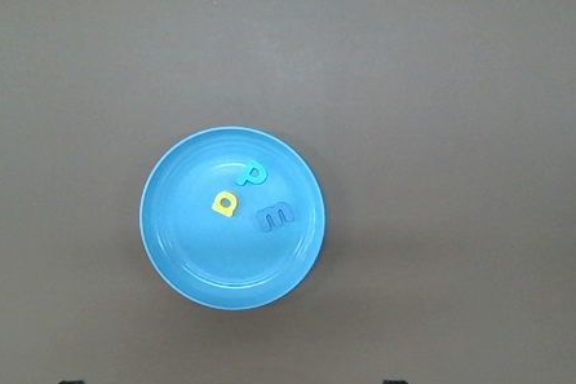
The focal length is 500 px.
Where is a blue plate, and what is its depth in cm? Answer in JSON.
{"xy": [233, 202], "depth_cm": 54.8}
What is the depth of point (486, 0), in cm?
52.4
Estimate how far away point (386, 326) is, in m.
0.571
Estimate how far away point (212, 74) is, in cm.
53.9
